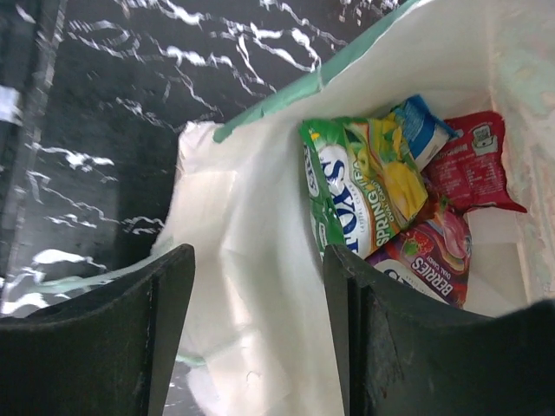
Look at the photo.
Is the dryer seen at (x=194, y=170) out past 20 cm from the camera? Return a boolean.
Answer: not in this picture
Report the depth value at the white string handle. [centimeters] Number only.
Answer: can't see any white string handle
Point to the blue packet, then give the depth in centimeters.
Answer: (x=422, y=124), 29.3 cm
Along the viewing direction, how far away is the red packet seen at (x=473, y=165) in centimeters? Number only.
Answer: 30.8
